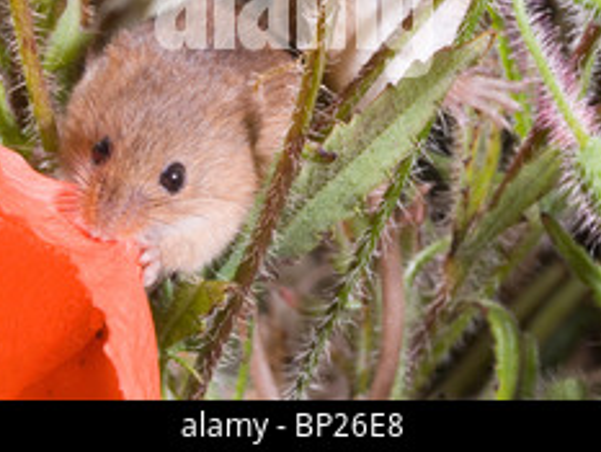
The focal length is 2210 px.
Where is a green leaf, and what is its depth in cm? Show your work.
Pixel: (370, 148)
Edge pixels: (277, 251), (481, 37)
Span in the image = √((481 - 277)² + (251 - 37)²) = 296 px
Actual span ≈ 3.1 cm
Distance = focal length × actual span / span in the image = 2210 × 3.1 / 296 = 23.1 cm
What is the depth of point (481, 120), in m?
0.267
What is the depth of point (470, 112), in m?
0.266
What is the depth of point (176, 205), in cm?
25.3
